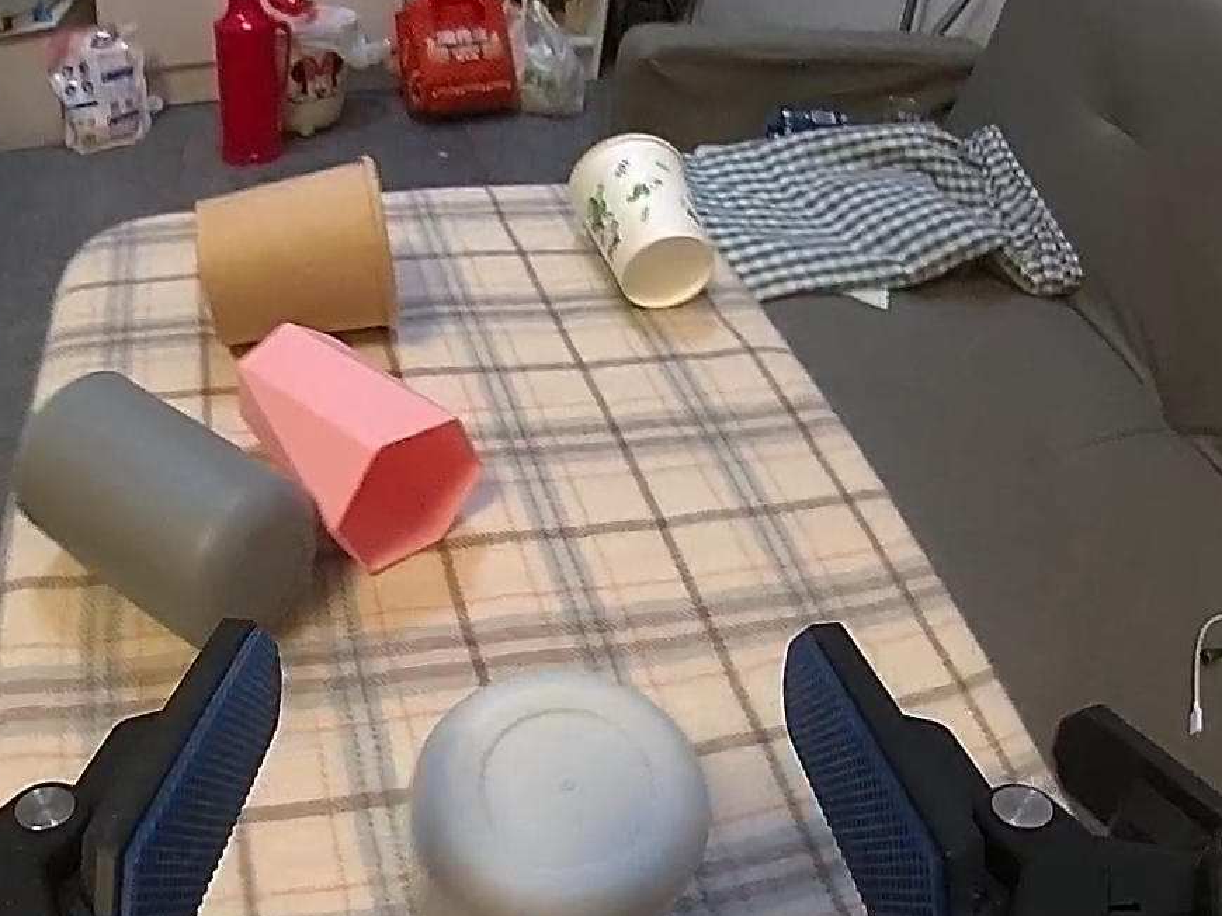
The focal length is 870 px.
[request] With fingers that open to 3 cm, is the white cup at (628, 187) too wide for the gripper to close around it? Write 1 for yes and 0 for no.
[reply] 1
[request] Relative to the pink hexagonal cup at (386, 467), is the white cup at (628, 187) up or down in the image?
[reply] Up.
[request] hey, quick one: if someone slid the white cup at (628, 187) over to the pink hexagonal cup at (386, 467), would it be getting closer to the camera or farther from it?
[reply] Closer.
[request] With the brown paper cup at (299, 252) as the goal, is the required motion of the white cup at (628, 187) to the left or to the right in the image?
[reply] Left.
